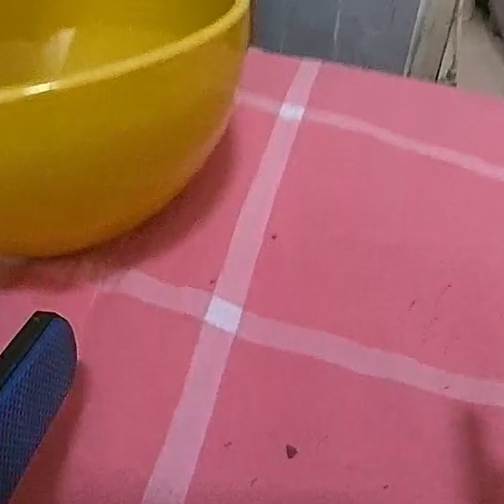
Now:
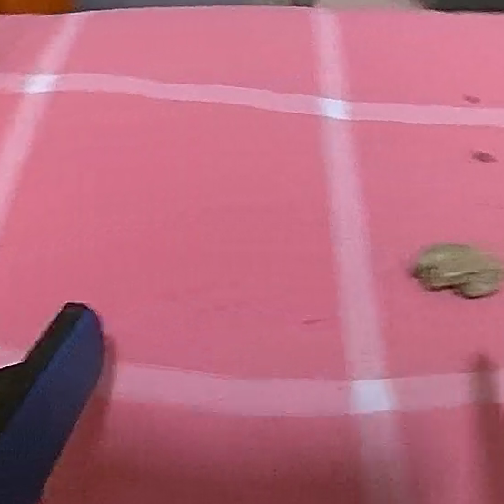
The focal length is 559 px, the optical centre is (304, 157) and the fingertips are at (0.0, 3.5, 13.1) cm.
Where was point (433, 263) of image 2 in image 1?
out of view
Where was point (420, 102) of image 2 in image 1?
out of view
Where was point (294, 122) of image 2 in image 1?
[499, 187]
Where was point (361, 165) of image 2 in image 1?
out of view
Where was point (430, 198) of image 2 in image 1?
out of view
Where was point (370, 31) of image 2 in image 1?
out of view
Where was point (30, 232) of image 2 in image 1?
[294, 230]
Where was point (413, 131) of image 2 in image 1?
out of view
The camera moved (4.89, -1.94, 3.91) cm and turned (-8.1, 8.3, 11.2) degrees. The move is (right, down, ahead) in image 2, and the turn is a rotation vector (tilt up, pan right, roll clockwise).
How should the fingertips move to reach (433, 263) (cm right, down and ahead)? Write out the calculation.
In image 1: out of view, so can't triangulate
Depth ≈ 14.5 cm
Right of the camera ≈ 3.5 cm
Down from the camera ≈ 2.8 cm
From the fingertips = (right, down, depth) − fingertips = (3.5, 2.8, 14.5) − (0.0, 3.5, 13.1) = (3.5, -0.7, 1.4) cm
Would the fingertips close on that exact spot? no
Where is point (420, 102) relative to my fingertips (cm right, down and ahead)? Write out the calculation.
In image 1: out of view, so can't triangulate
Depth ≈ 19.9 cm
Right of the camera = (x − centre x) × depth ÷ focal length = (420 − 304) × 19.9 ÷ 559 = 4.1 cm
Down from the camera = (y − centre y) × depth ÷ focal length = (102 − 157) × 19.9 ÷ 559 = -2.0 cm
From the fingertips = (right, down, depth) − fingertips = (4.1, -2.0, 19.9) − (0.0, 3.5, 13.1) = (4.1, -5.5, 6.8) cm
Would the fingertips close on that exact spot? no
